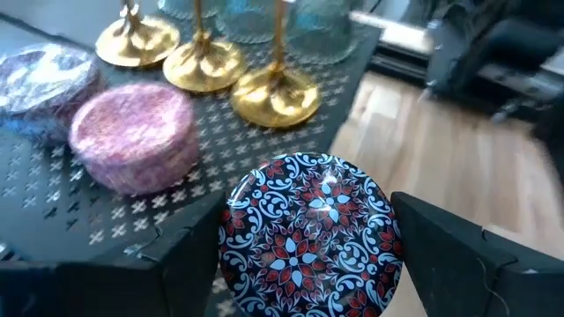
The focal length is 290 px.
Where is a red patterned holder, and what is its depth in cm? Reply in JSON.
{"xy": [134, 130], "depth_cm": 13.2}
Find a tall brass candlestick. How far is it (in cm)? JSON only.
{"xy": [137, 40], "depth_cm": 22.1}
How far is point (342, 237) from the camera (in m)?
0.091
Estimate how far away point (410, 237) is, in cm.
9.1
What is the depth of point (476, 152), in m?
0.362
